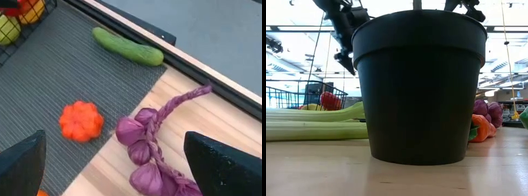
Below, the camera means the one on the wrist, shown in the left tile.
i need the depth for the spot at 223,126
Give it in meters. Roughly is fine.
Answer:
0.43 m
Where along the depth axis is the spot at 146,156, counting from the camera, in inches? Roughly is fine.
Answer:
15 in
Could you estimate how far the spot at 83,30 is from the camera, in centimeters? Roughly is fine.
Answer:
51 cm
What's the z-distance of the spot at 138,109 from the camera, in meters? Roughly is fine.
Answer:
0.44 m
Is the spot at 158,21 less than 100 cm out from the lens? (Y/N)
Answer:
N
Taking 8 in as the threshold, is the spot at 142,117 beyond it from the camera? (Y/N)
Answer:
Y
